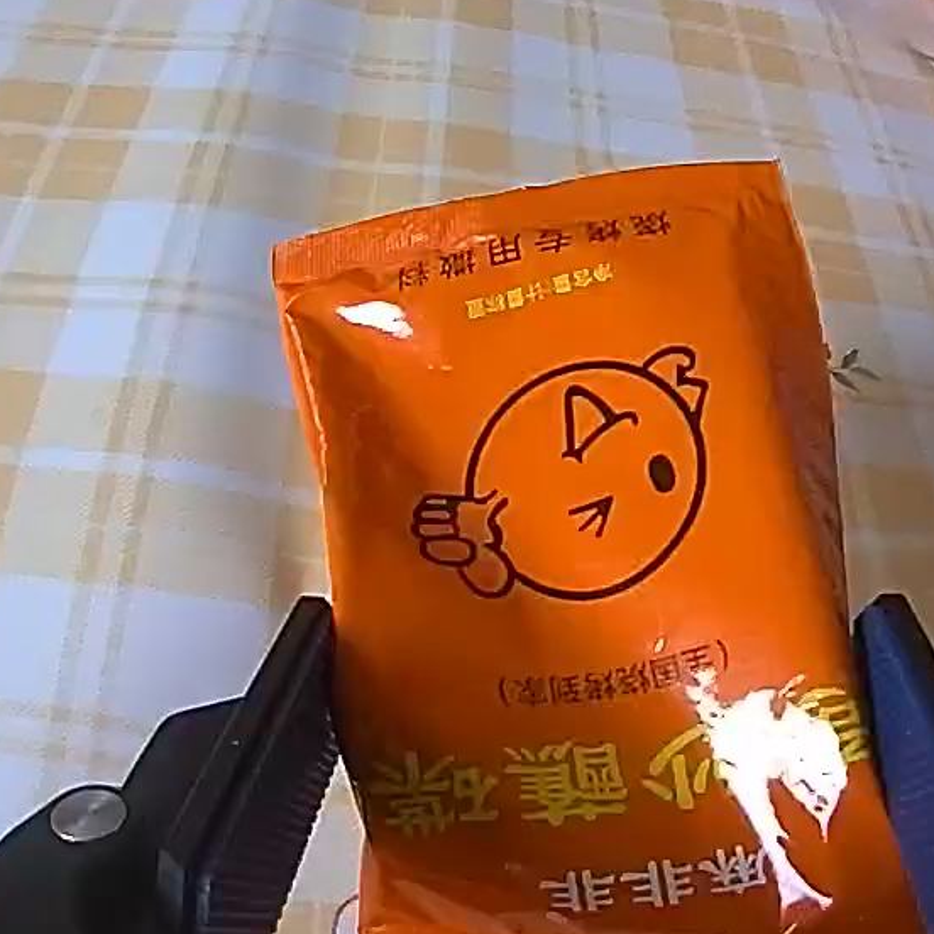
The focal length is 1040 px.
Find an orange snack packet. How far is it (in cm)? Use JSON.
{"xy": [569, 420], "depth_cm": 12.6}
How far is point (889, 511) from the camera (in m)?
0.238
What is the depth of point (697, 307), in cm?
13.4
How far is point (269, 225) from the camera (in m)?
0.246
